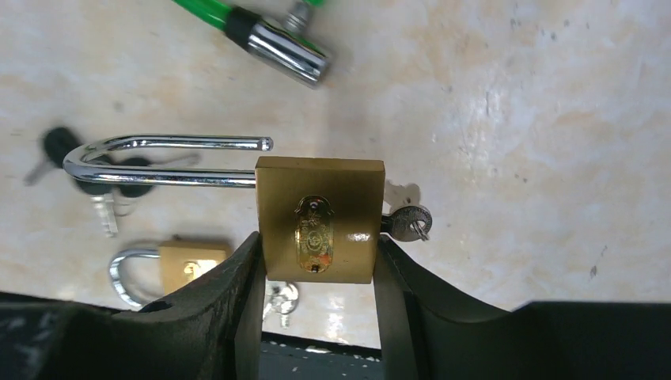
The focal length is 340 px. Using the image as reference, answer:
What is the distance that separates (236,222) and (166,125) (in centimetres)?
7.7

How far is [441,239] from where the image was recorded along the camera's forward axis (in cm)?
21.6

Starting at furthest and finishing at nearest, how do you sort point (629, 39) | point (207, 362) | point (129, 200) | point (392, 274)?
1. point (129, 200)
2. point (629, 39)
3. point (392, 274)
4. point (207, 362)

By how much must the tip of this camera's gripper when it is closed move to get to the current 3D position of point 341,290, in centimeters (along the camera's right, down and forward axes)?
(0.8, 4.8, 9.2)

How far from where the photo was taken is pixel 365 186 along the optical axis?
0.396ft

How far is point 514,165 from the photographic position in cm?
19.4

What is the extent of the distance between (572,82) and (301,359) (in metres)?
0.257

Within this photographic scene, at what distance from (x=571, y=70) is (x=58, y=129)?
314mm

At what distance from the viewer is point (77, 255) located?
0.268 meters

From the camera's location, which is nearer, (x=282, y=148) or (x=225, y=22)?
(x=225, y=22)

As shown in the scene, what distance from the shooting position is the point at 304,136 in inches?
8.17

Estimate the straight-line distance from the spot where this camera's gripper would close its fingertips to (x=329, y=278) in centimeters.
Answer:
1.9

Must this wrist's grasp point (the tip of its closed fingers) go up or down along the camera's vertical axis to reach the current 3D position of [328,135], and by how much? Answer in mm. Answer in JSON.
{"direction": "up", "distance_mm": 54}

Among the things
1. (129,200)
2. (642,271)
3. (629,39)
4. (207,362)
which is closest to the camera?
(207,362)

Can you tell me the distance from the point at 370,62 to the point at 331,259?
0.373 feet

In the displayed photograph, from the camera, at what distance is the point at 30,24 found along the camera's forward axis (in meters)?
0.210

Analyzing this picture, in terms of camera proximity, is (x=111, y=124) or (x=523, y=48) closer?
(x=523, y=48)

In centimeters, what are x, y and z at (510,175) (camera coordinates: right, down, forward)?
(10.1, -1.0, 19.6)

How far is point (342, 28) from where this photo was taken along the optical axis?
18.4 centimetres

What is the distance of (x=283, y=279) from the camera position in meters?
0.137

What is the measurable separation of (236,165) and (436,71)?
133 millimetres

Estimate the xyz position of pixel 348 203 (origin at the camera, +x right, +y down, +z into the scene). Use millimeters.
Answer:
(5, 4, 123)

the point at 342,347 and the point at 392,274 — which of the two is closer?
the point at 392,274

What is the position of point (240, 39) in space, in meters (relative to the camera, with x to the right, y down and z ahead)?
(-0.049, -0.078, 0.175)

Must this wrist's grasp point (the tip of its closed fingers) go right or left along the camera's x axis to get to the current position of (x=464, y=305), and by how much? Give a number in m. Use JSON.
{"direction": "right", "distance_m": 0.031}

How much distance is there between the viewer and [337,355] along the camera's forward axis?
259 millimetres

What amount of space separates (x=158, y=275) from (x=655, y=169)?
329 mm
